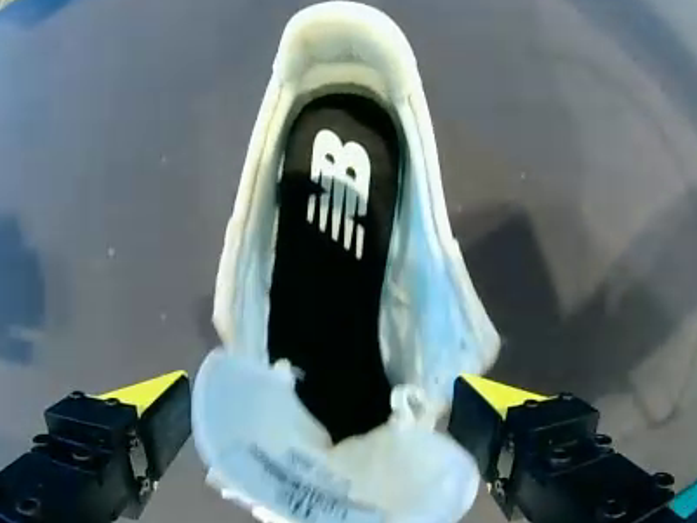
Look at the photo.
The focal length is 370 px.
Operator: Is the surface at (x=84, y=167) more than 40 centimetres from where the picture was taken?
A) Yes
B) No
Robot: B
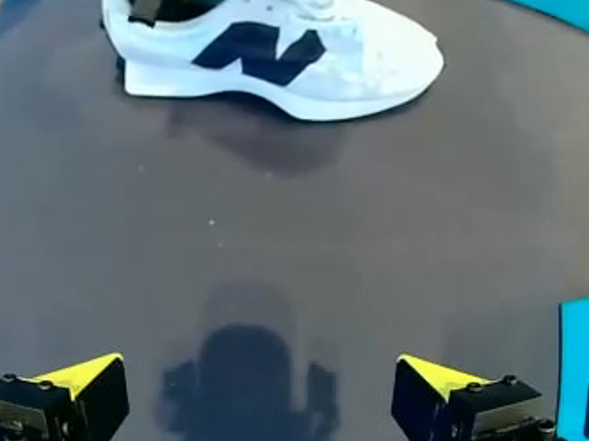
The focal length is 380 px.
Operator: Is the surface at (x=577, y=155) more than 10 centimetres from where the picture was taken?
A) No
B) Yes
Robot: B
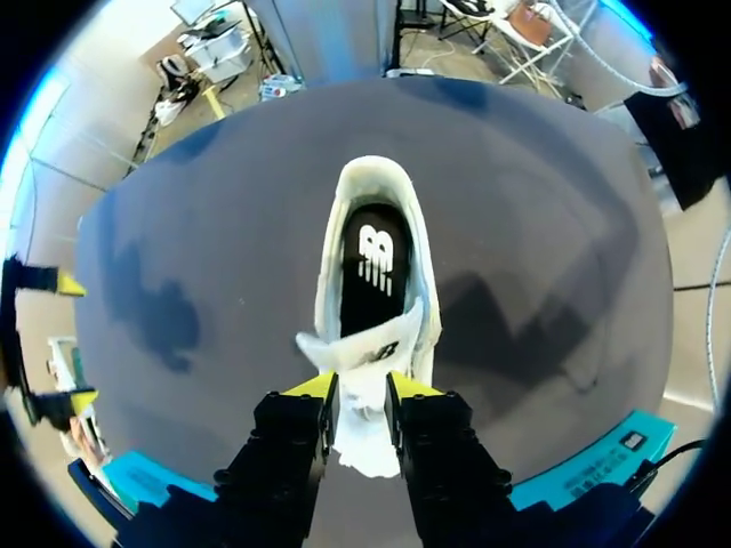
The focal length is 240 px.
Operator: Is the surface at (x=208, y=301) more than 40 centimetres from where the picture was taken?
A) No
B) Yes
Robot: A
